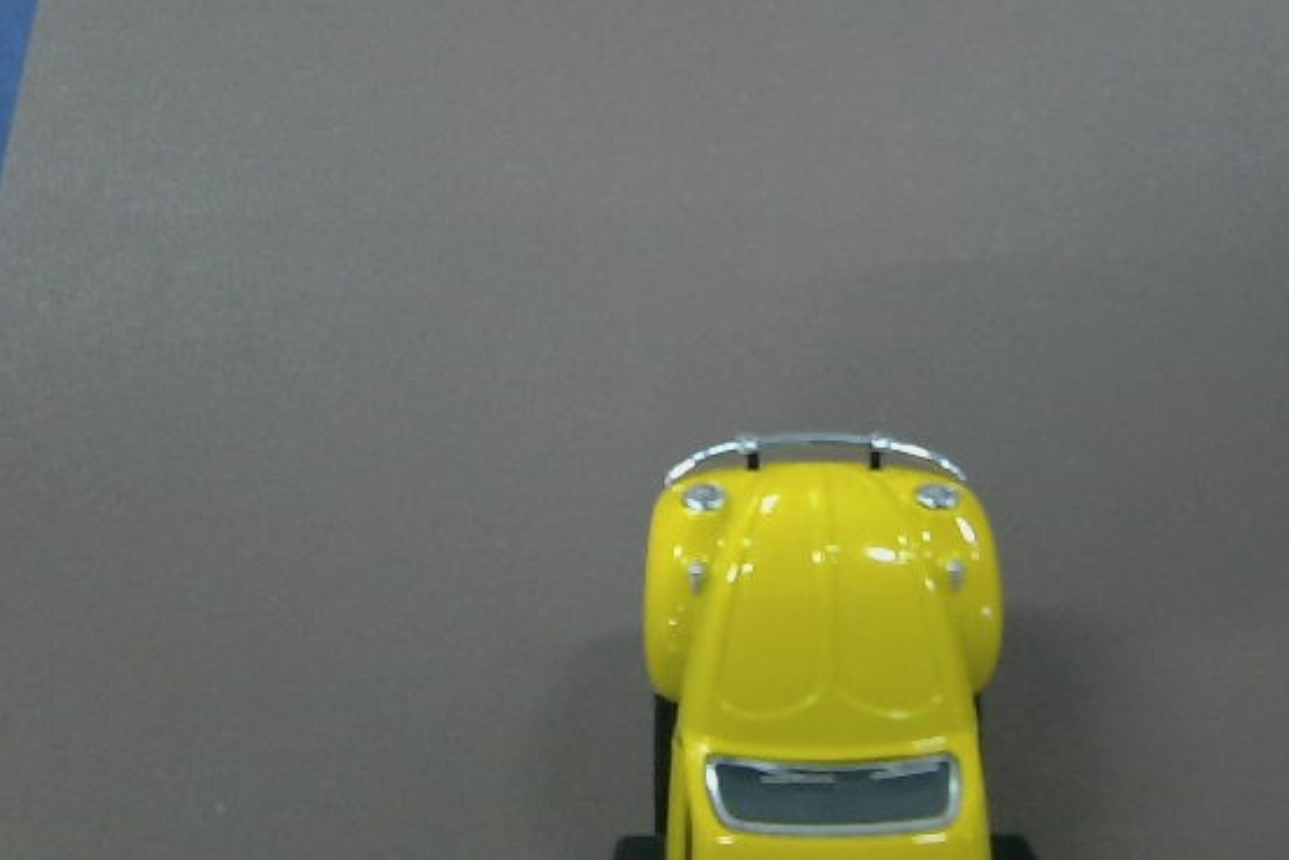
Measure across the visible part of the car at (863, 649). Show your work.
Physical span: about 4.6 cm
Opposite edges: (646, 649), (998, 649)
Apparent span = 998 - 646 = 352 px
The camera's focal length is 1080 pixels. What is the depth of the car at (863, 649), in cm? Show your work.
Depth = focal length * physical span / apparent span = 1080 * 4.6 / 352 = 14.1 cm
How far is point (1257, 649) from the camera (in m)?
0.196
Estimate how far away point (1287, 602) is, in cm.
19.9
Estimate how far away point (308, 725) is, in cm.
18.3
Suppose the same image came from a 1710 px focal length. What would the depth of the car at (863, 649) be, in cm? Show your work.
Depth = focal length * physical span / apparent span = 1710 * 4.6 / 352 = 22.3 cm
